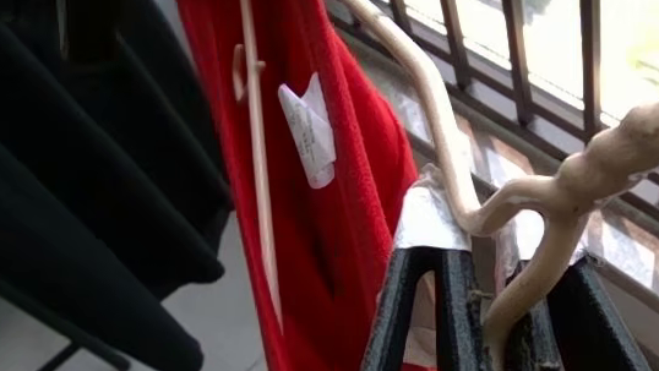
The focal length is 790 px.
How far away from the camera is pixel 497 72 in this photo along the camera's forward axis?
1.218m

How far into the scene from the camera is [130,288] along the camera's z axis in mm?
802

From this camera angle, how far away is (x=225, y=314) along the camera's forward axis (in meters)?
1.618

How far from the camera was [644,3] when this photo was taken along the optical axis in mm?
871

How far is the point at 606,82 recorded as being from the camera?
1031mm
